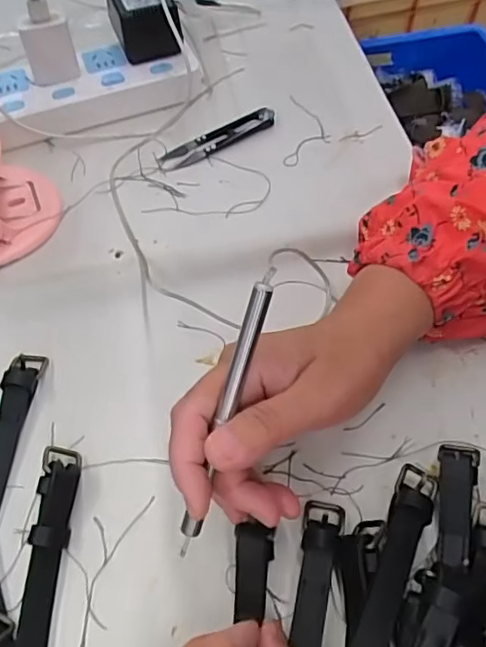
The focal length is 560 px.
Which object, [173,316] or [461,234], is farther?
[173,316]

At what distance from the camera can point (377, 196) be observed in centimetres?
42.5

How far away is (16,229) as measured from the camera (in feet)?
1.297

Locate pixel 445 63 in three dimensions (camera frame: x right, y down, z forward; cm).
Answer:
(37.0, -47.5, 101.7)

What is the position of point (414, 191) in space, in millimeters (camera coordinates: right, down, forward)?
(101, -78, 332)

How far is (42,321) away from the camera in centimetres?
36.9

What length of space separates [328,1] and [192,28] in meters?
0.143

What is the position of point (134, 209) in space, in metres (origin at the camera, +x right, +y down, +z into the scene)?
(-0.081, -0.085, 0.416)

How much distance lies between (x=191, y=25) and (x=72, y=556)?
44.7cm

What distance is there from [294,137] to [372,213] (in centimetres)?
12.7

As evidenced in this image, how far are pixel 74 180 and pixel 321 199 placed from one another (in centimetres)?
19.0

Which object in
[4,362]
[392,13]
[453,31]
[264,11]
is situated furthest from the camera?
[392,13]

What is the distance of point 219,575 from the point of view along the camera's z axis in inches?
11.51

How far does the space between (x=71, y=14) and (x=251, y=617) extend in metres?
0.526

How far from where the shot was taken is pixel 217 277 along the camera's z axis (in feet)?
1.253

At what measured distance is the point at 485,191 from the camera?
32.2 cm

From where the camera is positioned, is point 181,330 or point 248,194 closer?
point 181,330

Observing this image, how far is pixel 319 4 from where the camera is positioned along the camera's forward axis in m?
0.545

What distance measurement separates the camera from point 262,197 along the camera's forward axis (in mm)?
419

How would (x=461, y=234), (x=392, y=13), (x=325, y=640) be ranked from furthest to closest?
(x=392, y=13) > (x=461, y=234) > (x=325, y=640)

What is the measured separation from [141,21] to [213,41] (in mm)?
111

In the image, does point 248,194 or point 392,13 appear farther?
point 392,13

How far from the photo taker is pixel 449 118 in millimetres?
969
